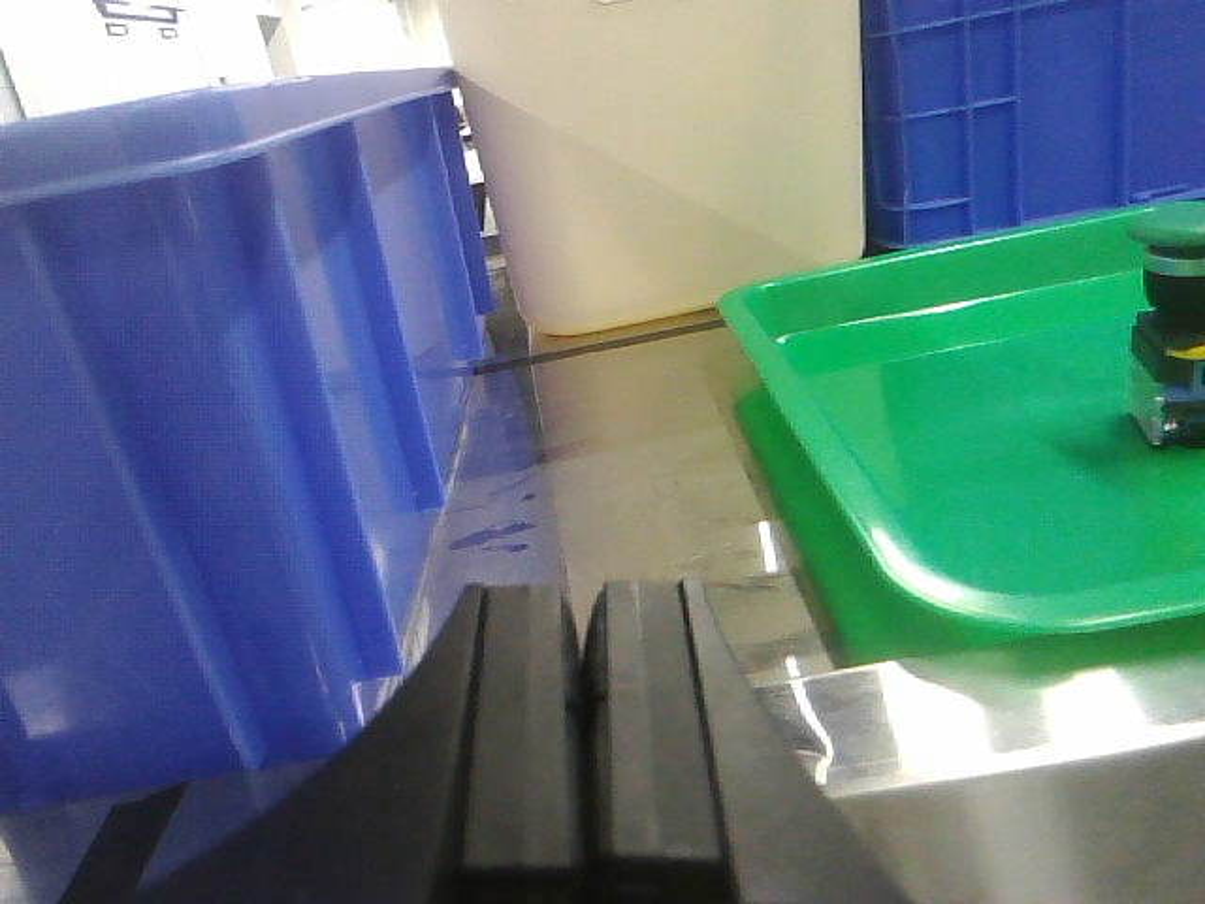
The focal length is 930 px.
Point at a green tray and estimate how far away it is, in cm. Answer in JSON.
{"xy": [972, 494], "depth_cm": 31.0}
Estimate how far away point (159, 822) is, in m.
0.220
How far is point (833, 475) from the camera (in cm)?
27.9
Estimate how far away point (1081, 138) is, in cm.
55.7
